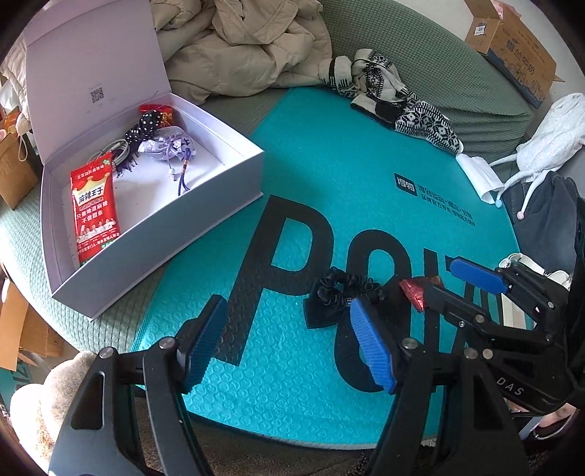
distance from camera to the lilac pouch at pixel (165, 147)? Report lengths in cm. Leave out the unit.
26.4

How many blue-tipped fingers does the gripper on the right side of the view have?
Two

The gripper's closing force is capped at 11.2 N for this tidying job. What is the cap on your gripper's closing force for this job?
11.2 N

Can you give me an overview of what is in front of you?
A teal mat with big dark lettering lies on a ribbed green surface, with a dark ruffled item on it near a black gripper. To the left is an open lidded box holding a red packet and some small items. Bunched beige fabric, a black-and-white patterned cloth and cardboard boxes are around the edges.

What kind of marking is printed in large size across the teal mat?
Large dark capital letters are printed across it.

